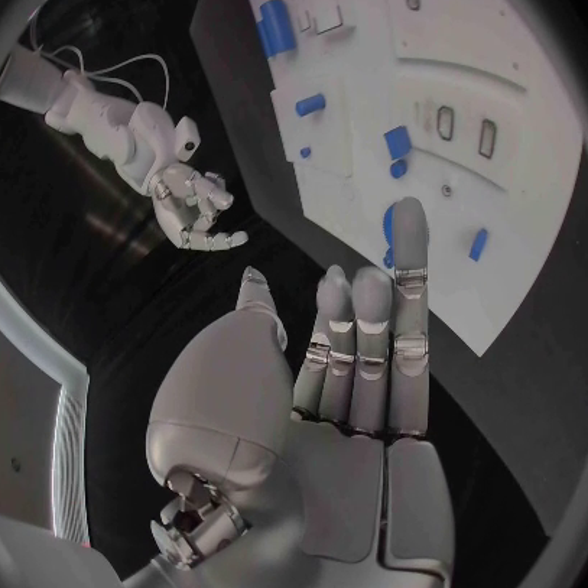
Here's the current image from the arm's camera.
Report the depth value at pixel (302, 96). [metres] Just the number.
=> 0.208
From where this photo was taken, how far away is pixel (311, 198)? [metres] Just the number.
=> 0.328
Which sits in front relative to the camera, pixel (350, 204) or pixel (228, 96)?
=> pixel (350, 204)
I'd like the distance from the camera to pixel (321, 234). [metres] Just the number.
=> 0.363
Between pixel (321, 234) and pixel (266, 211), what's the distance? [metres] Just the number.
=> 0.214
